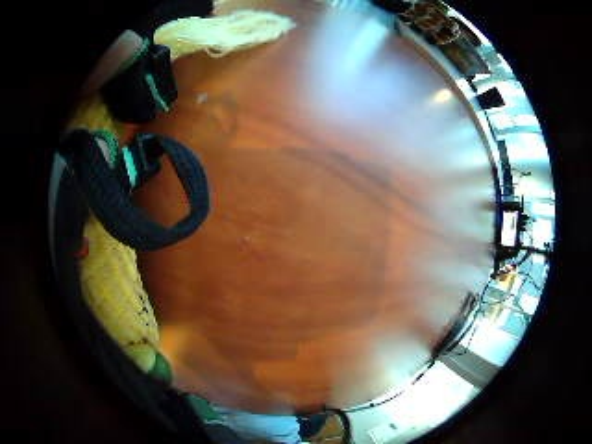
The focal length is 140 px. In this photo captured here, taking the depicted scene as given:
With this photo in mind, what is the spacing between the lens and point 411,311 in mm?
67

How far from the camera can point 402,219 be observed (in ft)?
0.201

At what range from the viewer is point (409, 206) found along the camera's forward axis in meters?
0.063

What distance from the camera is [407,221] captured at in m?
0.063

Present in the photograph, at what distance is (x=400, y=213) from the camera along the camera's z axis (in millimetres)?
61

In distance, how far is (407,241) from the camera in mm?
63

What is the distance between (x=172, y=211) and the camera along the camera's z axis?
3.7 centimetres
